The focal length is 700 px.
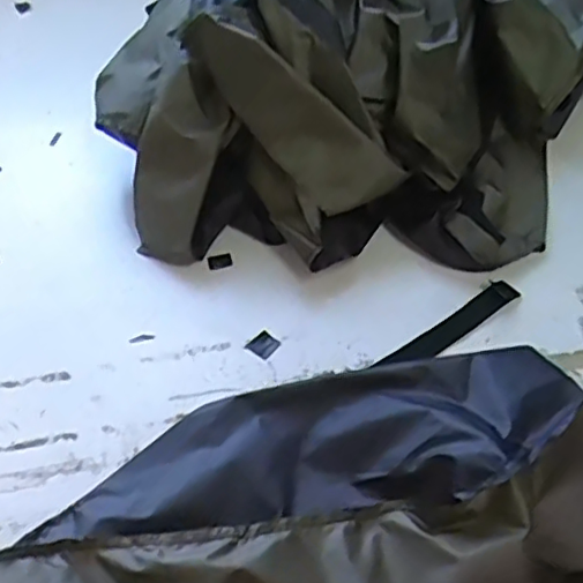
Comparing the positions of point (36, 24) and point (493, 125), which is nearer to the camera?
point (493, 125)

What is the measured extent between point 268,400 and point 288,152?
0.19m

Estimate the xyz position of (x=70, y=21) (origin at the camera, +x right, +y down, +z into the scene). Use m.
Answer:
(-0.244, -0.299, 0.776)

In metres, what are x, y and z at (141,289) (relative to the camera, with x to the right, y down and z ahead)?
(-0.122, -0.002, 0.568)

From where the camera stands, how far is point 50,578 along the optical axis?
1.190 feet

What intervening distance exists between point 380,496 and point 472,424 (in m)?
0.08

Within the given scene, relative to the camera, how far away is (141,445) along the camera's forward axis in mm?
489

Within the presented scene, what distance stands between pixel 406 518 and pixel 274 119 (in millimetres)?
297

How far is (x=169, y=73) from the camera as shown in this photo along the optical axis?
21.27 inches

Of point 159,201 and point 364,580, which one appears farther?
point 159,201

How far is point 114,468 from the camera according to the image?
18.87 inches

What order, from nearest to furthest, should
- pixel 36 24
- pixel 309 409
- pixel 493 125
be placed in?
pixel 309 409 < pixel 493 125 < pixel 36 24

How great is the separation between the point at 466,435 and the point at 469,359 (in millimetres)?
69

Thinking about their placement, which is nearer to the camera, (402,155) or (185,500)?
(185,500)

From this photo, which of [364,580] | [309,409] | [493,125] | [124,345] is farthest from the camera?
[493,125]

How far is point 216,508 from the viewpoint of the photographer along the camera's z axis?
0.44 m

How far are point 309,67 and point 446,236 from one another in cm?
16.6

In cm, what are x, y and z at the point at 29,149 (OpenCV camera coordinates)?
(-25.2, -13.6, 66.9)

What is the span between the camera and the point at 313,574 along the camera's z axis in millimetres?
425

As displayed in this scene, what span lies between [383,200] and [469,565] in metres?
0.29

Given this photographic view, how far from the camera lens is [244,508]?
17.72 inches

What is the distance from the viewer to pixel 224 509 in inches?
17.53

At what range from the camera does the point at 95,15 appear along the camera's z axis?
775mm
